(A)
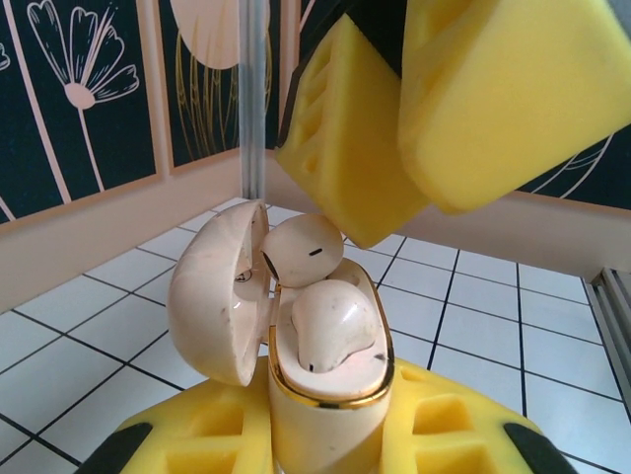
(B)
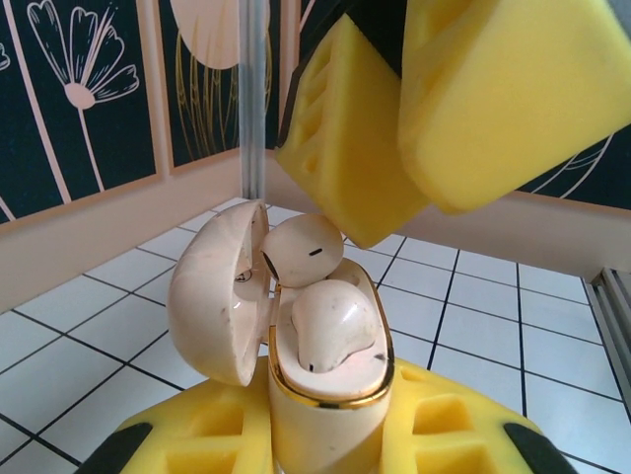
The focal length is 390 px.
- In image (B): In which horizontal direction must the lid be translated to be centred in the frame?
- right
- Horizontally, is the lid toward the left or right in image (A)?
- left
